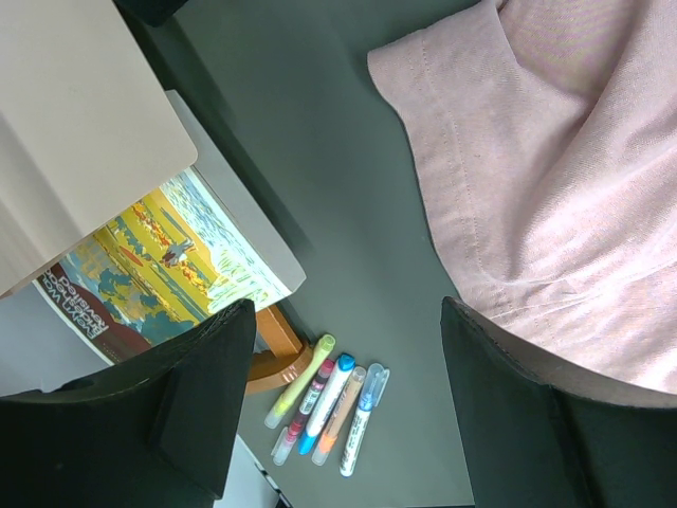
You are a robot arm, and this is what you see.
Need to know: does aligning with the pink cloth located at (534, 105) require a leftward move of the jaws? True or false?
false
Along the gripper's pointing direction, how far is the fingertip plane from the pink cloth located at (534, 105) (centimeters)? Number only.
8.3
